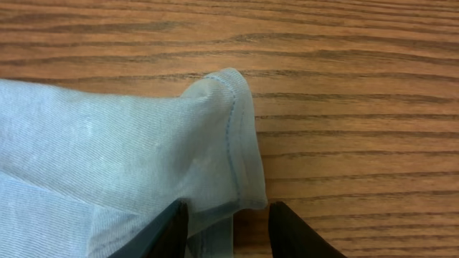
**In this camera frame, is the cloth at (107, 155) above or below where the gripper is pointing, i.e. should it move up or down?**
Up

